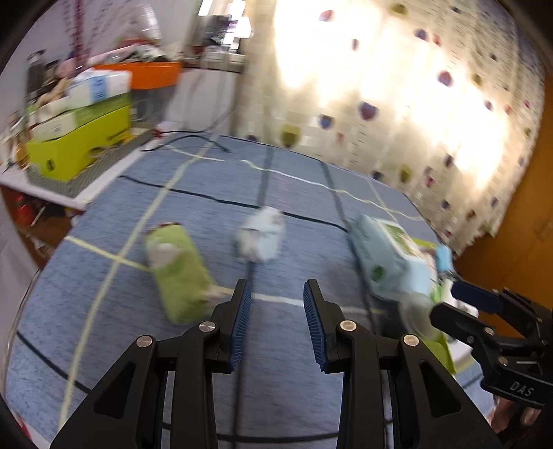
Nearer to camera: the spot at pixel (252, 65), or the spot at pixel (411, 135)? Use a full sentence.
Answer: The spot at pixel (252, 65) and the spot at pixel (411, 135) differ in depth, and the closer of them is the spot at pixel (252, 65).
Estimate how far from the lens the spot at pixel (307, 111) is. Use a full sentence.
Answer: The z-distance from the camera to the spot at pixel (307, 111) is 53.3 cm.
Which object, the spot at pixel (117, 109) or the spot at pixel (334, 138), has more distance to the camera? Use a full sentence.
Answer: When the spot at pixel (117, 109) and the spot at pixel (334, 138) are compared by camera distance, the farther is the spot at pixel (334, 138).
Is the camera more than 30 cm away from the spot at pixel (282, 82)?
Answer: Yes
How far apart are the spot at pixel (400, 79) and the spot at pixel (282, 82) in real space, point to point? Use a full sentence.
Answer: From the spot at pixel (400, 79) to the spot at pixel (282, 82) it is 38.5 cm.
